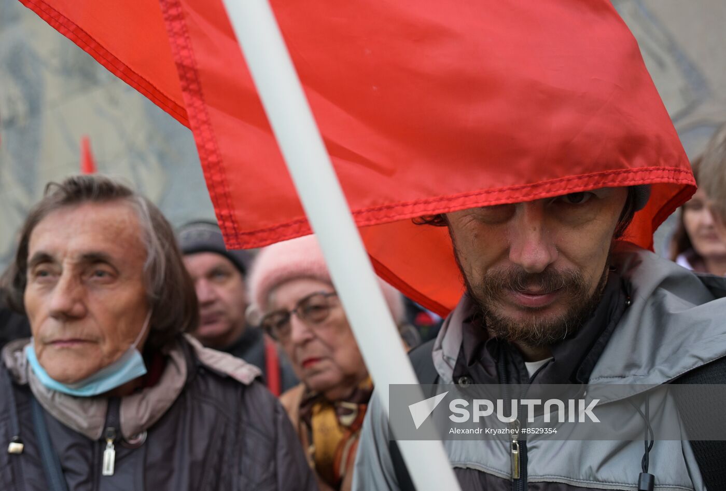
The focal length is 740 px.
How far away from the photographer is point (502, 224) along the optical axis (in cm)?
144

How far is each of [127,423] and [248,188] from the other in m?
1.10

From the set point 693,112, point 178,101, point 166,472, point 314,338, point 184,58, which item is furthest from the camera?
point 693,112

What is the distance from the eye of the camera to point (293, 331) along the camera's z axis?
286 centimetres

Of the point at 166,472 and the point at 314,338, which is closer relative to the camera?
the point at 166,472

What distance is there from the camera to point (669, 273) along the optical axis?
1.49m

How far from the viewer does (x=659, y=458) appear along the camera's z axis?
1.30m

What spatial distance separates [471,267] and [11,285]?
1622mm

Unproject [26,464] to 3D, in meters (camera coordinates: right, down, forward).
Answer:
(-0.89, 0.58, 1.95)

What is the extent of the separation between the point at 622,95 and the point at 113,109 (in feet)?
17.0

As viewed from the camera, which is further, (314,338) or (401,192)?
(314,338)

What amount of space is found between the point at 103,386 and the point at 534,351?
4.11 ft

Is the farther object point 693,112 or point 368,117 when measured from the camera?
point 693,112

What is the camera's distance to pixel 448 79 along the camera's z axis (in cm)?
139

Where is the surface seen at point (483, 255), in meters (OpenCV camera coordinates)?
(0.24, 0.02, 1.48)

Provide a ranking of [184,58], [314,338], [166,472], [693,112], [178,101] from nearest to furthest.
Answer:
[184,58] < [178,101] < [166,472] < [314,338] < [693,112]

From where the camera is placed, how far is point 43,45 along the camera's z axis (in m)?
6.16

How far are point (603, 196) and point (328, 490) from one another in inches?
62.7

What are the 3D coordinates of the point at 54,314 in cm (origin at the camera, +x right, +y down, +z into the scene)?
(-89, 20, 211)

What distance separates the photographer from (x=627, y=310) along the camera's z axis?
4.86 ft

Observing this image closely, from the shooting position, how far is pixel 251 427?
2.21 meters

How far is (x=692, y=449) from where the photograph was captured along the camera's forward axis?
1.24 meters

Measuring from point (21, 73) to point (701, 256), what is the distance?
18.8ft
